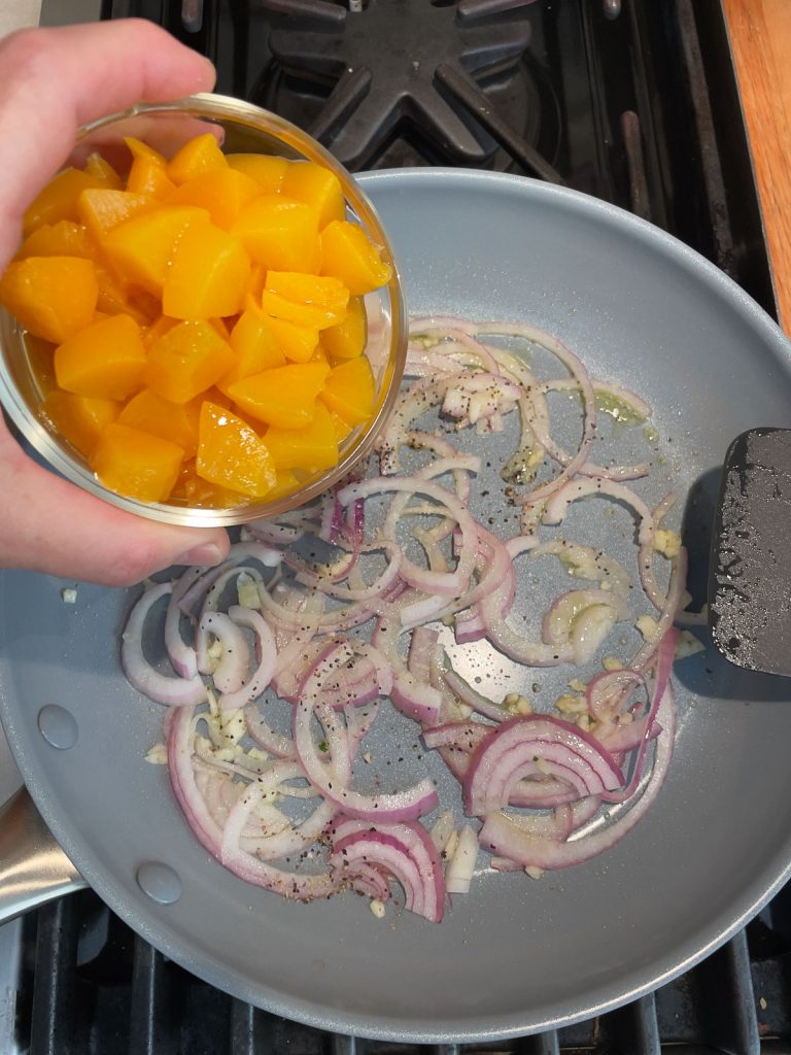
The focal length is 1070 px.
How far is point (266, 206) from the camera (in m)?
0.27
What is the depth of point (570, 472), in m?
0.37
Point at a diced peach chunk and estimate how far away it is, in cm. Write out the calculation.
Position in the image: (149, 243)
Endpoints: (119, 270), (192, 206)
Apparent span = √((192 - 119)² + (270 - 206)²) = 97 px
True span ≈ 2.4 cm
Distance = focal length · true span / apparent span = 1070 · 2.4 / 97 = 26.5 cm
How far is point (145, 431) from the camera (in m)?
0.28
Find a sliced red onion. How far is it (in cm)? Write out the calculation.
Position in the image: (595, 840)
Endpoints: (515, 861), (671, 755)
Apparent span = √((671 - 515)² + (861 - 755)²) = 189 px
True span ≈ 6.0 cm
Distance = focal length · true span / apparent span = 1070 · 6.0 / 189 = 34.0 cm
